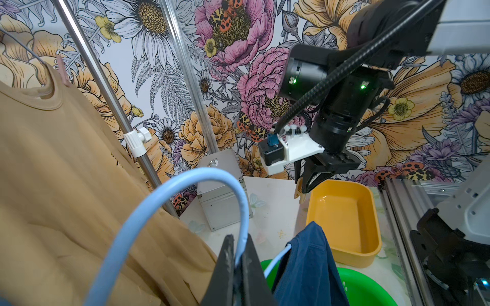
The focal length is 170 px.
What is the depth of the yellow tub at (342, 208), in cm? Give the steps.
Actual size: about 24.8 cm
Opposite edges: (340, 262), (350, 181)
Size in the image = sqrt((350 - 340)^2 + (262 - 181)^2) = 82 px
Distance = focal length * actual size / size in the image = 170 * 24.8 / 82 = 51.4 cm
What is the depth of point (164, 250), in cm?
37.6
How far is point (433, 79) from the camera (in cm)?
46.2
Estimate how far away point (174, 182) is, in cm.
5.2
